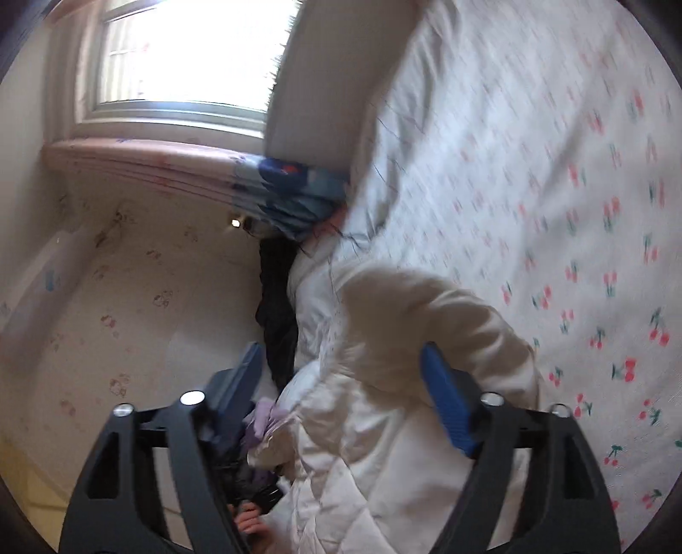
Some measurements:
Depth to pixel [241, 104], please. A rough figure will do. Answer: 96 cm.
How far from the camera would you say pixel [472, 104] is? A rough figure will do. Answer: 26 cm.
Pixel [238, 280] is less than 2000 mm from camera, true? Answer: Yes.
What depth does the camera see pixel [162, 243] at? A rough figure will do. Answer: 132 cm.
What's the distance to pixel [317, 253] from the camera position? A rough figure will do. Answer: 95 cm.
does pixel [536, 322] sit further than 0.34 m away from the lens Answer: No.
